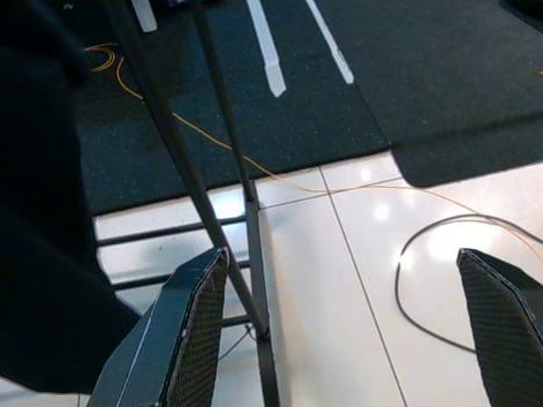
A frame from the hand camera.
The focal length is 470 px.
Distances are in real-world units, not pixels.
Q: So how far is the point at column 534, row 301 from the point at column 499, row 144?
A: 120 centimeters
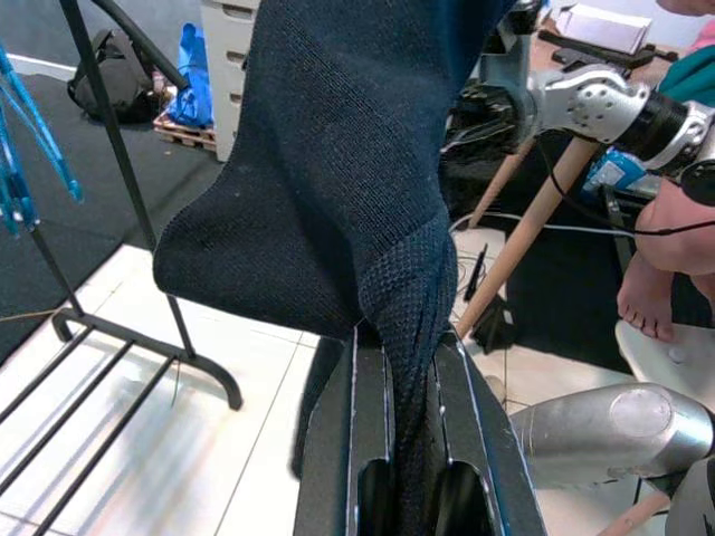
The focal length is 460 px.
Q: So how far is the point at column 463, row 376 from the point at column 642, row 266?
A: 98 centimeters
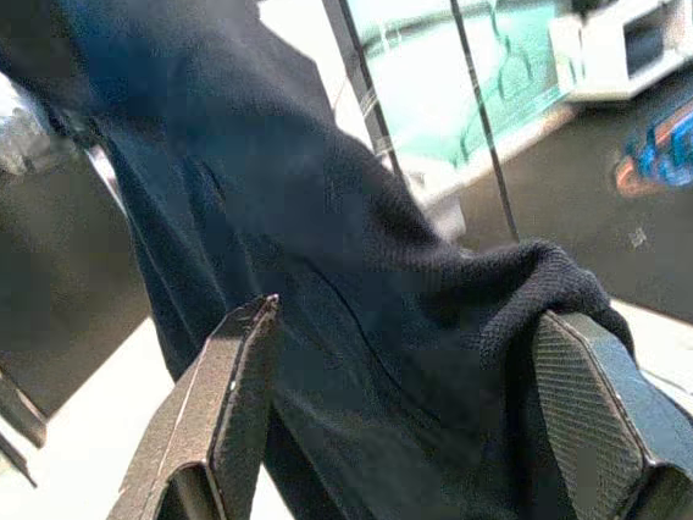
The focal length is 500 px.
Q: So how far is the point at column 504, row 411 from the point at column 625, row 366?
A: 3 centimeters
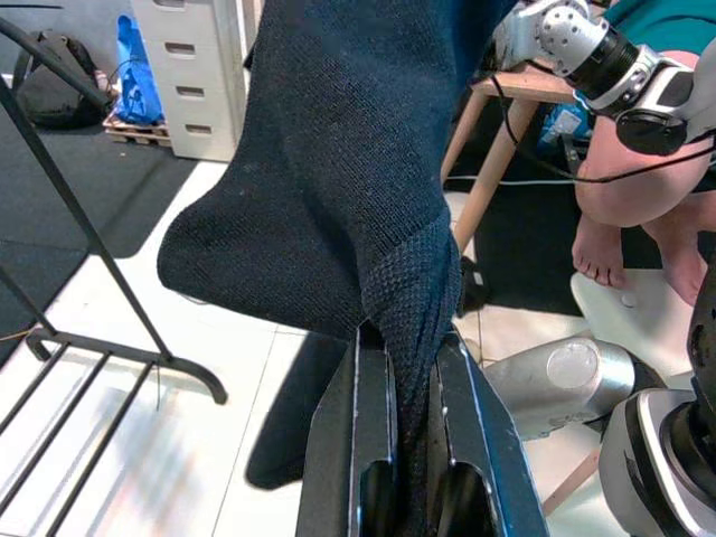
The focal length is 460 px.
Q: So how far is the point at column 422, row 172 from the point at column 430, row 295?
A: 3 centimeters
